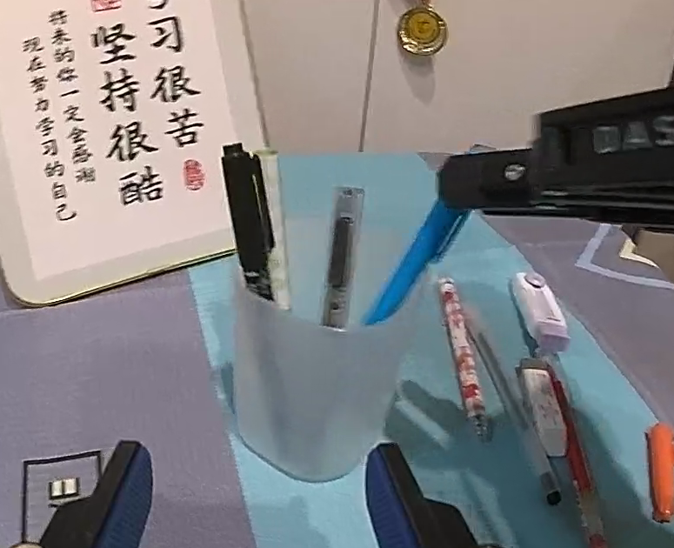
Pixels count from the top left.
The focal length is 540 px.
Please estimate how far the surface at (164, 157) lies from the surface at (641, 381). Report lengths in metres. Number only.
0.345
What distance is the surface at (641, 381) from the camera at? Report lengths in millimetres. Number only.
310
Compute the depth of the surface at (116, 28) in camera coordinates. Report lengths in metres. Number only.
0.293
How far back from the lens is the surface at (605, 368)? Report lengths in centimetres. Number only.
31.6
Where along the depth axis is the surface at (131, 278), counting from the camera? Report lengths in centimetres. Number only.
32.3
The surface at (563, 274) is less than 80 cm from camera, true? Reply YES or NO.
YES
